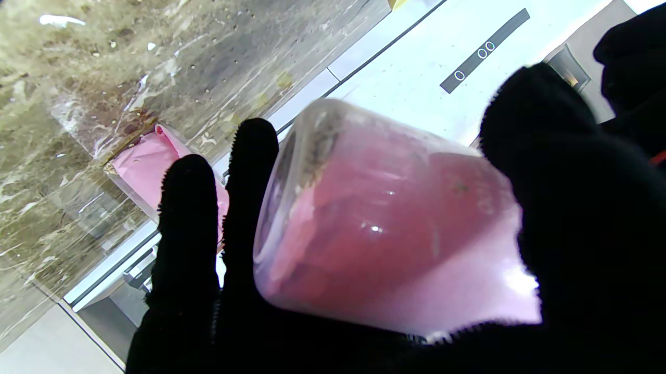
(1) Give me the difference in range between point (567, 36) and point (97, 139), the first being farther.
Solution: roughly 662 mm
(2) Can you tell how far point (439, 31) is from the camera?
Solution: roughly 765 mm
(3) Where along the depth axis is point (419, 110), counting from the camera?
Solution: roughly 714 mm
